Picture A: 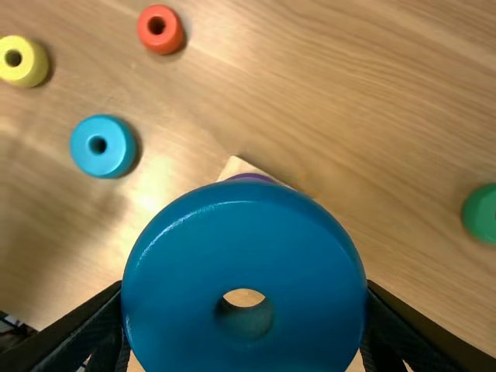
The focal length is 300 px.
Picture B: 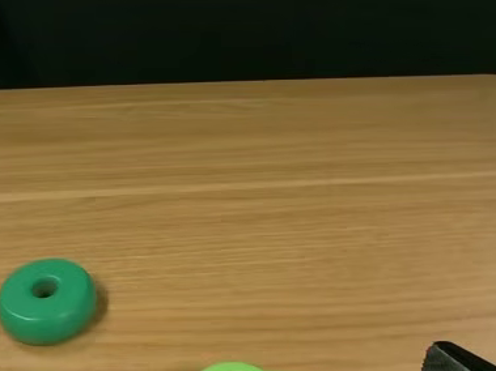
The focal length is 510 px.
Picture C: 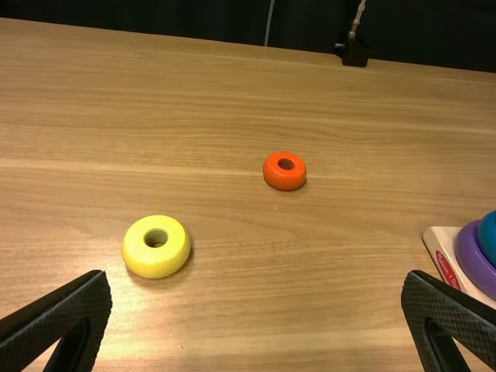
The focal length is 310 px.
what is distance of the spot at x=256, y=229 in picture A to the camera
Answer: 71 mm
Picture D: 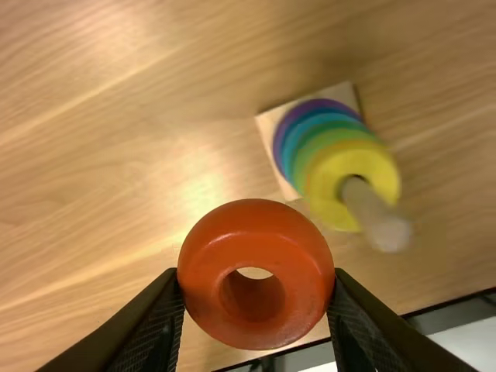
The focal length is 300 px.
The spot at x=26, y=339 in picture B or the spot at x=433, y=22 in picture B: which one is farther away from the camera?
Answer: the spot at x=433, y=22 in picture B
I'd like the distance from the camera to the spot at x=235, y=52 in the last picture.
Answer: 263 mm
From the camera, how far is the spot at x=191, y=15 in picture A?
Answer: 297 mm
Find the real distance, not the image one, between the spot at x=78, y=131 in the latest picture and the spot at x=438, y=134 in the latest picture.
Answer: 339 mm
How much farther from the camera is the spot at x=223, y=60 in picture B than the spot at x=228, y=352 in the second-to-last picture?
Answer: 500 mm
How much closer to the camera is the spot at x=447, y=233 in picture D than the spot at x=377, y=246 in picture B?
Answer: 72 mm
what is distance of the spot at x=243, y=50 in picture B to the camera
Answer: 690 mm
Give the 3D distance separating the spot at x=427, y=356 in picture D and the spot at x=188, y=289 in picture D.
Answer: 54 mm
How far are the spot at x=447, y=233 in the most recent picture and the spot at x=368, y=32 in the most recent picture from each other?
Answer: 211 mm
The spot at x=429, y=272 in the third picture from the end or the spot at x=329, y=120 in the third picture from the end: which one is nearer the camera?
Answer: the spot at x=429, y=272 in the third picture from the end
